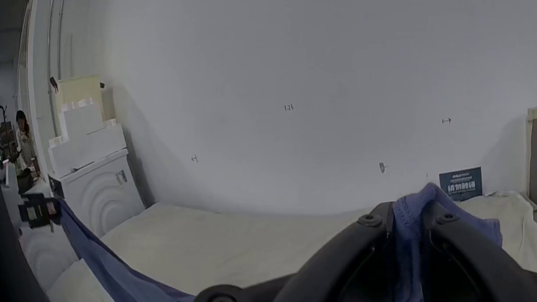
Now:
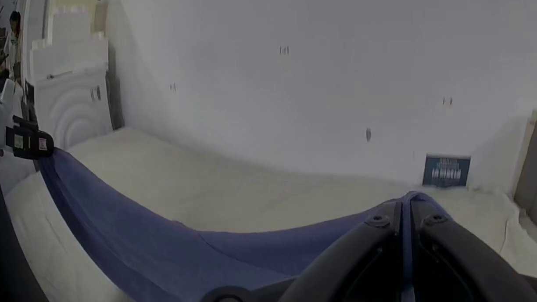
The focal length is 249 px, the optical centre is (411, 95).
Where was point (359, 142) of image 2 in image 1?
[374, 175]
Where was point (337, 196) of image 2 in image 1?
hidden
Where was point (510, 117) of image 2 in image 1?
[509, 120]
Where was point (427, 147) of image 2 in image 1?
[439, 167]
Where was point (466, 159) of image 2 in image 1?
[477, 169]
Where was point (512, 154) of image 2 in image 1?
[519, 154]
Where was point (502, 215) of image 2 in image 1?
[518, 214]
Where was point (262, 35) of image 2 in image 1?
[264, 97]
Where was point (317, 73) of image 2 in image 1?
[322, 121]
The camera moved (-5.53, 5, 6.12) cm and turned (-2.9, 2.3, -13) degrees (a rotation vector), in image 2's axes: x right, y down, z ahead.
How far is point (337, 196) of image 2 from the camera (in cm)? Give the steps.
In image 1: hidden, so can't triangulate
Depth by eye: about 76.0 cm
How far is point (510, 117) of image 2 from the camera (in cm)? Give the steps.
In image 1: (509, 120)
Lens distortion: too large to triangulate
Depth by eye: about 90.7 cm
